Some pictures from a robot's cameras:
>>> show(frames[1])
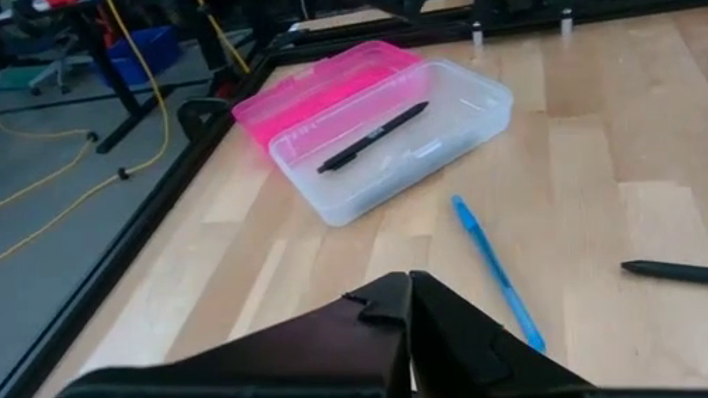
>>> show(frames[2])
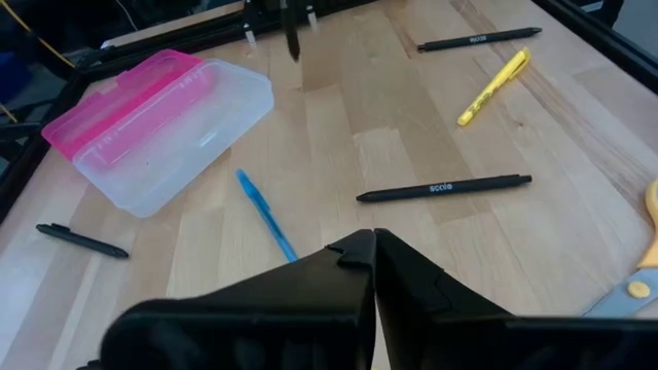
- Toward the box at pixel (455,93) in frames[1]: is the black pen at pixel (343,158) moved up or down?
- Up.
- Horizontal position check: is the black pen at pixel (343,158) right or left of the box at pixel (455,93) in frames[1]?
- Left.
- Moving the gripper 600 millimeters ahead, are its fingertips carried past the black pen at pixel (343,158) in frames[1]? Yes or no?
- Yes.
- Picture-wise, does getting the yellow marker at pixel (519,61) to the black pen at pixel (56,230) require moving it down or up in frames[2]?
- Down.
